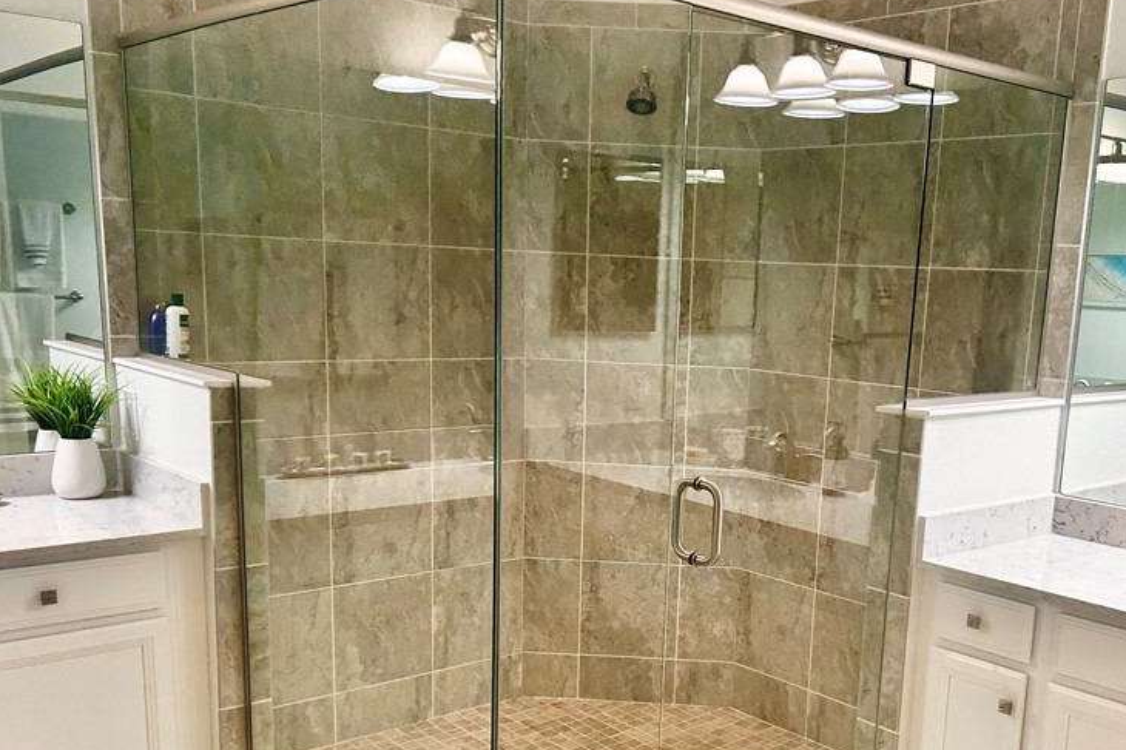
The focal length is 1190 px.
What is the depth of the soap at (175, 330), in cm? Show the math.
Endpoints: (177, 293), (177, 359)
Physical span ≈ 16.5 cm
Span in pixels = 359 - 293 = 66 px
Distance = focal length * physical span / span in pixels = 1190 * 16.5 / 66 = 297.5 cm
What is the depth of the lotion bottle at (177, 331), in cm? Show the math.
Endpoints: (177, 293), (177, 358)
Physical span ≈ 16.4 cm
Span in pixels = 358 - 293 = 65 px
Distance = focal length * physical span / span in pixels = 1190 * 16.4 / 65 = 300.2 cm
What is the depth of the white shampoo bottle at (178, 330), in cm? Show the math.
Endpoints: (176, 293), (178, 359)
Physical span ≈ 16.6 cm
Span in pixels = sqrt((178 - 176)^2 + (359 - 293)^2) = 66 px
Distance = focal length * physical span / span in pixels = 1190 * 16.6 / 66 = 299.3 cm
